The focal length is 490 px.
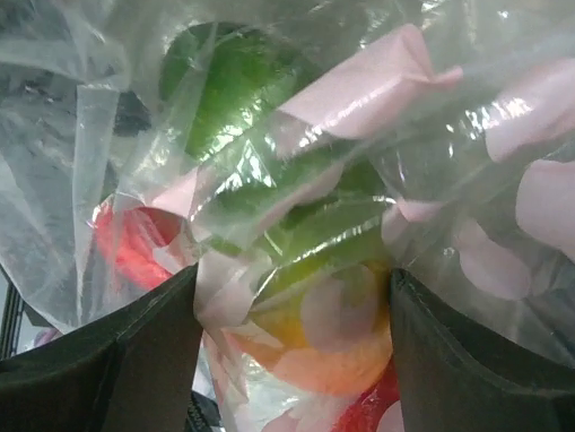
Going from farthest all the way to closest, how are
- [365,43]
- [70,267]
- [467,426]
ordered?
[70,267] → [365,43] → [467,426]

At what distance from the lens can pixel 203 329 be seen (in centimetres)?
13.5

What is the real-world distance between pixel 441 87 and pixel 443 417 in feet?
0.24

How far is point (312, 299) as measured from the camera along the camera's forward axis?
126 mm

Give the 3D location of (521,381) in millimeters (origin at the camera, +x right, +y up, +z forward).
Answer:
(31, -22, 64)

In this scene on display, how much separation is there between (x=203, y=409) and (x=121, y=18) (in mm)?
204

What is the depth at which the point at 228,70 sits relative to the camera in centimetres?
12.8

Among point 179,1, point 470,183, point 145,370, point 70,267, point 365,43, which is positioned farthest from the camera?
point 70,267

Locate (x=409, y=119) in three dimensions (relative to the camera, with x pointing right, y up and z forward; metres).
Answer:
(0.030, 0.023, 0.117)

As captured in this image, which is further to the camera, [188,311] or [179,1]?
[179,1]

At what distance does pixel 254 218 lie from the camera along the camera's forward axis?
12.0 cm

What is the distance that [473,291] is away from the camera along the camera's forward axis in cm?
13.4

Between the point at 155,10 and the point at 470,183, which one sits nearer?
the point at 470,183

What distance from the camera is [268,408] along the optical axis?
0.14 metres

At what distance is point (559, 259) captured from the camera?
130mm

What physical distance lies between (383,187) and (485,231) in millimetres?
32

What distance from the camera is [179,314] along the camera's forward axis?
118 mm

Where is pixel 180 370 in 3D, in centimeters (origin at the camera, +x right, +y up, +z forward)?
(-2.5, -3.7, 11.8)

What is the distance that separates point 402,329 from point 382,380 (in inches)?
1.20

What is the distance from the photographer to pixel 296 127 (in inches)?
4.46

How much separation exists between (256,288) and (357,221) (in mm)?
31

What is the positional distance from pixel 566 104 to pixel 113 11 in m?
0.15
